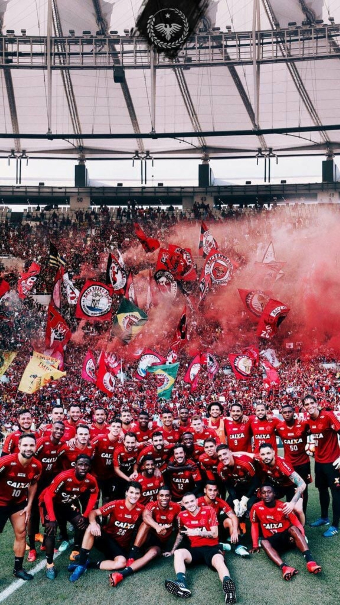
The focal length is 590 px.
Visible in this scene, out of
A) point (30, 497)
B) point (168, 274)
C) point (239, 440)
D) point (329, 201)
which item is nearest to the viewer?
point (30, 497)

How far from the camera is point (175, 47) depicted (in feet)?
72.8

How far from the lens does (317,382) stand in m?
21.6

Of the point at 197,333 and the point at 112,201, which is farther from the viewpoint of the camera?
the point at 112,201

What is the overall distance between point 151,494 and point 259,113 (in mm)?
25667

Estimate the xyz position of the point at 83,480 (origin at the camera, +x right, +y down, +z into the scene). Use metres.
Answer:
(-1.05, 2.14, 7.11)

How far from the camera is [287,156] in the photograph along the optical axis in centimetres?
3400

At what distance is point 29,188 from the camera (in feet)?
118

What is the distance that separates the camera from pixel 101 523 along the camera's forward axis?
24.0 ft

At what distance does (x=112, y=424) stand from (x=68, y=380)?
14688mm

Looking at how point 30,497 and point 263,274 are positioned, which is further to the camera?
point 263,274

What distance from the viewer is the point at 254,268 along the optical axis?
1139 inches

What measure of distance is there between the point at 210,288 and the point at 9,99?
14.1 metres

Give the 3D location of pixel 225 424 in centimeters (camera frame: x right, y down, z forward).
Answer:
(86, 186, 902)

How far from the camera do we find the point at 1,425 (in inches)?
706

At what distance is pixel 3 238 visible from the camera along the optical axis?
31125 millimetres

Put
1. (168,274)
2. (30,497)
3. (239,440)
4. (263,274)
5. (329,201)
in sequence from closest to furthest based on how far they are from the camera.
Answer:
1. (30,497)
2. (239,440)
3. (168,274)
4. (263,274)
5. (329,201)

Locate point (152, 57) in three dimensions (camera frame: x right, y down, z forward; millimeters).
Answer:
(-695, -9690, 23406)

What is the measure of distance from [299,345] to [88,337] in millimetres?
9556

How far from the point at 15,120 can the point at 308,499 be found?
27.3 m

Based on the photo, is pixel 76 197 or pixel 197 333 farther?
pixel 76 197

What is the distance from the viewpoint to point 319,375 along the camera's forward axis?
898 inches

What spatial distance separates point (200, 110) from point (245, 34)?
18.3 ft
